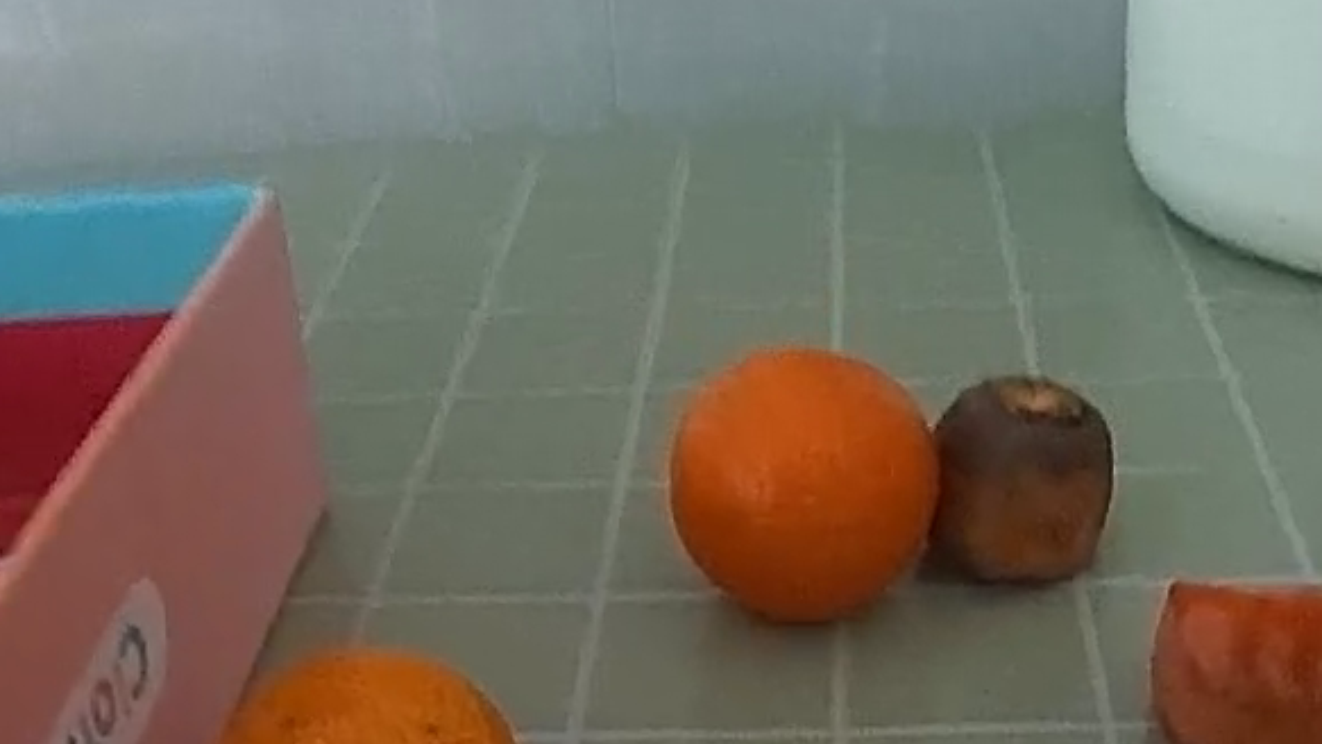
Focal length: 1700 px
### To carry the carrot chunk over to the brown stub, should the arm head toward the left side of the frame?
yes

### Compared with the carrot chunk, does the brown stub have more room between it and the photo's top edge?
no

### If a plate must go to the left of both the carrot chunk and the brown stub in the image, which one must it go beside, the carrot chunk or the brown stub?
the brown stub

